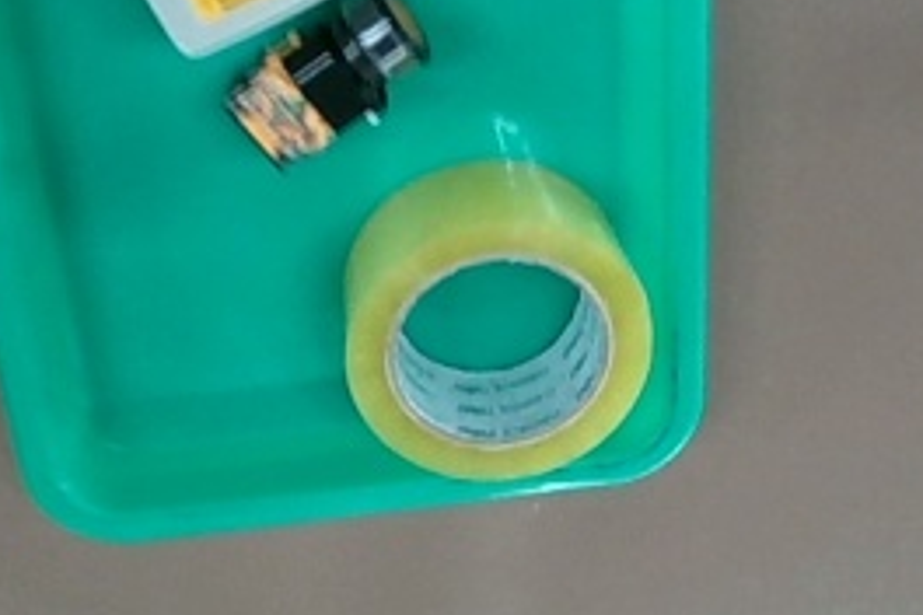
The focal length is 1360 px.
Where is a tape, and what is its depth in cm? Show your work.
Location: (459, 421)
Opposite edges: (492, 161), (505, 476)
Apparent size = sqrt((505 - 492)^2 + (476 - 161)^2) = 315 px
Real size ≈ 11.8 cm
Distance from the camera = focal length * real size / apparent size = 1360 * 11.8 / 315 = 50.9 cm
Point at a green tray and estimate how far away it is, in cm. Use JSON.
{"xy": [159, 274], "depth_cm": 51.2}
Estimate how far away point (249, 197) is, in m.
0.50
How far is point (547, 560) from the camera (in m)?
0.59
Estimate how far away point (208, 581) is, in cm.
57.8
